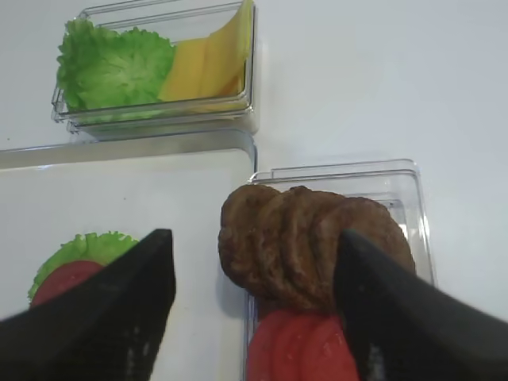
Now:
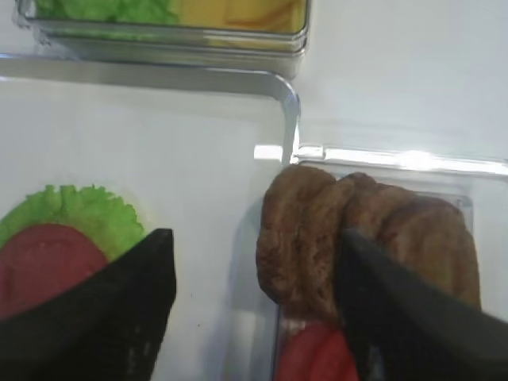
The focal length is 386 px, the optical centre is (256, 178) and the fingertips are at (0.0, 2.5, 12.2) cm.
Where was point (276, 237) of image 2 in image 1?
[230, 231]
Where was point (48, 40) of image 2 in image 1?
[76, 129]
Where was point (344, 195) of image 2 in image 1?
[285, 201]
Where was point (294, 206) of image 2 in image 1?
[245, 210]
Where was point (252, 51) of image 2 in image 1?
[215, 113]
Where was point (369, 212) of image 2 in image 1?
[302, 209]
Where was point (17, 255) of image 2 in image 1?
[53, 287]
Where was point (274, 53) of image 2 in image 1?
[230, 113]
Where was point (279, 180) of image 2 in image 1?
[233, 193]
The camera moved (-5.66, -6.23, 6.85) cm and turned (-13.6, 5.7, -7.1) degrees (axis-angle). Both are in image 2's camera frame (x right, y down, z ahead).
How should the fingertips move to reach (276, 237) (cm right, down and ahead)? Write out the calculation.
In image 1: (230, 231)
Lens distortion: small
With the camera's turn undone = (230, 231) rotated by (13.6, -5.7, 7.1) degrees = (190, 133)
Shift in y = 133 − 237 = -104 px
Pixels from centre = 133 − 178 = -45 px
Depth = (focal length × move down − pixels from centre × move ahead) ÷ shift = (386 × (-6.23) − (-45) × 6.85) ÷ (-104) = (-2404.78 − (-308.25)) ÷ (-104) = -2096.53 ÷ (-104) = 20.2 cm
Right of the camera = (x − centre x) × depth ÷ focal length = (276 − 256) × 20.2 ÷ 386 = 1.0 cm
Down from the camera = (y − centre y) × depth ÷ focal length = (237 − 178) × 20.2 ÷ 386 = 3.1 cm
Offset = (right, down, depth) − fingertips = (1.0, 3.1, 20.2) − (0.0, 2.5, 12.2) = (1.0, 0.6, 8.0) cm
Between the fingers? no
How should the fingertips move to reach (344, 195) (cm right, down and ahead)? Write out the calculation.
In image 1: (285, 201)
Lens distortion: small
With the camera's turn undone = (285, 201) rotated by (13.6, -5.7, 7.1) degrees = (249, 110)
Shift in x = 249 − 344 = -95 px
Pixels from centre = 249 − 256 = -7 px
Depth = (focal length × move right − pixels from centre × move ahead) ÷ shift = (386 × (-5.66) − (-7) × 6.85) ÷ (-95) = (-2184.76 − (-47.95)) ÷ (-95) = -2136.81 ÷ (-95) = 22.5 cm
Right of the camera = (x − centre x) × depth ÷ focal length = (344 − 256) × 22.5 ÷ 386 = 5.1 cm
Down from the camera = (y − centre y) × depth ÷ focal length = (195 − 178) × 22.5 ÷ 386 = 1.0 cm
Offset = (right, down, depth) − fingertips = (5.1, 1.0, 22.5) − (0.0, 2.5, 12.2) = (5.1, -1.5, 10.3) cm
Between the fingers? no
